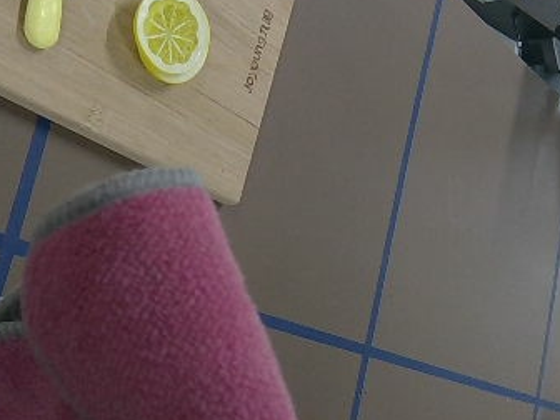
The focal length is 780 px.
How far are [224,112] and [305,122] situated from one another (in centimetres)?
11.4

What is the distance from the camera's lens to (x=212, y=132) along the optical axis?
56.9 centimetres

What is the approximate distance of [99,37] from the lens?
1.611ft

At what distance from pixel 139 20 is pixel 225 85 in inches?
4.03

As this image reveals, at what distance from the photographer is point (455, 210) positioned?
86.5cm

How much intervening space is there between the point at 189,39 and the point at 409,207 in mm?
351

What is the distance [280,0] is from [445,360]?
0.445 metres

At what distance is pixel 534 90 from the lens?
100.0cm

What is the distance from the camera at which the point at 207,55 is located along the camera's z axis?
1.845ft

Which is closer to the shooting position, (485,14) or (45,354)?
(45,354)

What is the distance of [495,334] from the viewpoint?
37.01 inches

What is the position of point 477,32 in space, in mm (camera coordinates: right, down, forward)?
(225, -203, 889)

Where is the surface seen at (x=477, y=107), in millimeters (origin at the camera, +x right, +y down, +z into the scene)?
(225, -117, 894)

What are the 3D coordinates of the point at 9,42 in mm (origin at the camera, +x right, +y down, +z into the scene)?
(-158, -98, 446)

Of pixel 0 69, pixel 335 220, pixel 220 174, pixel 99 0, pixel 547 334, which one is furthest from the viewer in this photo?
pixel 547 334

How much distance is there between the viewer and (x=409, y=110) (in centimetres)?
78.9

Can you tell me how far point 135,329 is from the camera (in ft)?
0.530

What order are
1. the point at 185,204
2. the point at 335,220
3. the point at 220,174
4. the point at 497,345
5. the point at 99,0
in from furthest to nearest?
the point at 497,345 > the point at 335,220 > the point at 220,174 > the point at 99,0 > the point at 185,204

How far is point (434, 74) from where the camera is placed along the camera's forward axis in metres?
0.822

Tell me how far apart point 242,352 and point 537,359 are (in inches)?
37.21

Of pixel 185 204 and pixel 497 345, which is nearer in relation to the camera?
pixel 185 204

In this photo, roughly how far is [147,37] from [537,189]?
0.672 m

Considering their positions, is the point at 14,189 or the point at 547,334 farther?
the point at 547,334
